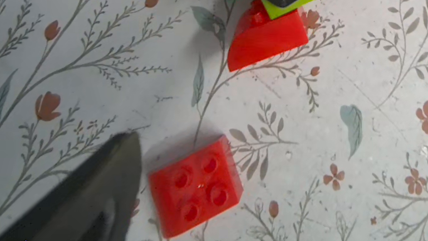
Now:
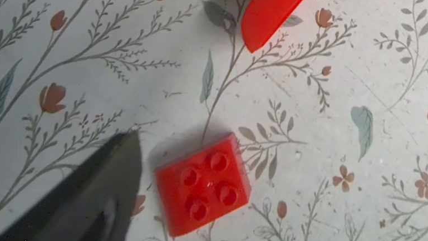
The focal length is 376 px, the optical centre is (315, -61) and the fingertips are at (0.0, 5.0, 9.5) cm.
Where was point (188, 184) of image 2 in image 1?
[179, 186]
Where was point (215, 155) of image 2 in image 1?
[205, 157]
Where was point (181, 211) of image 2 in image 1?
[173, 213]
